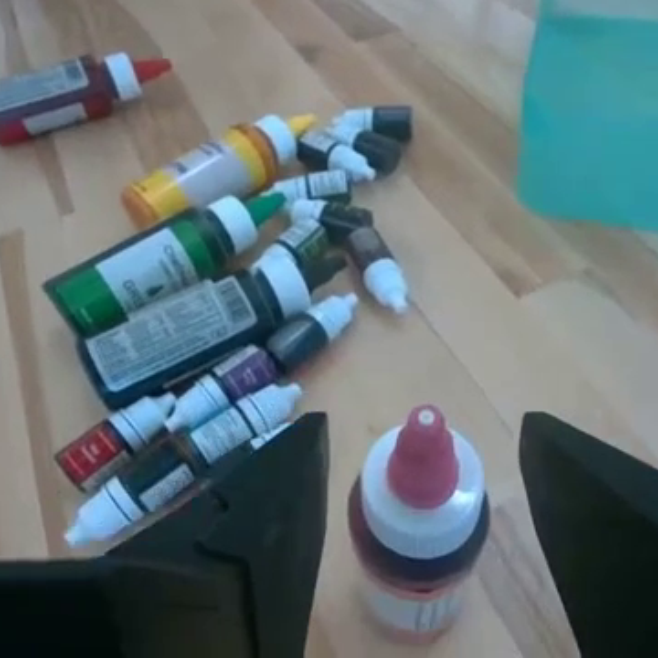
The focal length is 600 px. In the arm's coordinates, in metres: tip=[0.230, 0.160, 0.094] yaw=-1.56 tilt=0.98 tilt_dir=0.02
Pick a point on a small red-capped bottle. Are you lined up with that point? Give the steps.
Small red-capped bottle: pixel (417, 501)
Spot straight below the gripper: (421, 462)
Error right in the image ≈ 0.000 m
Error up in the image ≈ -0.003 m
Image right, in the arm's axes = (cos(yaw), sin(yaw)) = (cos(-1.56), sin(-1.56)) = (0.011, -1.000)
Image up, in the arm's axes = (-sin(yaw), cos(yaw)) = (1.000, 0.011)
Move = error right · image right + error up · image up = 0.000 · (0.011, -1.000) + (-0.003) · (1.000, 0.011) = (-0.003, 0.000) m
Target = tip + move = (0.230, 0.160) + (-0.003, 0.000) = (0.227, 0.160) m
Distance to move = √((-0.003)² + 0.000²) = 0.003 m
Lined up (within 0.02 m)? 0.003 < 0.02, so yes
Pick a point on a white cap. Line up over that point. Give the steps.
White cap: pixel (386, 284)
Spot straight below the gripper: (421, 462)
Error right in the image ≈ -0.005 m
Error up in the image ≈ 0.126 m
Image right, in the arm's axes = (cos(yaw), sin(yaw)) = (cos(-1.56), sin(-1.56)) = (0.011, -1.000)
Image up, in the arm's axes = (-sin(yaw), cos(yaw)) = (1.000, 0.011)
Move = error right · image right + error up · image up = -0.005 · (0.011, -1.000) + 0.126 · (1.000, 0.011) = (0.126, 0.006) m
Target = tip + move = (0.230, 0.160) + (0.126, 0.006) = (0.356, 0.166) m
Distance to move = √(0.126² + 0.006²) = 0.126 m
Already lined up (within 0.02 m)? 0.126 ≥ 0.02, so no
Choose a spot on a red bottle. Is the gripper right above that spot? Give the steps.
Red bottle: pixel (64, 94)
Spot straight below the gripper: (421, 462)
Error right in the image ≈ -0.200 m
Error up in the image ≈ 0.282 m
Image right, in the arm's axes = (cos(yaw), sin(yaw)) = (cos(-1.56), sin(-1.56)) = (0.011, -1.000)
Image up, in the arm's axes = (-sin(yaw), cos(yaw)) = (1.000, 0.011)
Move = error right · image right + error up · image up = -0.200 · (0.011, -1.000) + 0.282 · (1.000, 0.011) = (0.280, 0.203) m
Target = tip + move = (0.230, 0.160) + (0.280, 0.203) = (0.510, 0.363) m
Distance to move = √(0.280² + 0.203²) = 0.346 m
Lined up (within 0.02 m)? 0.346 ≥ 0.02, so no
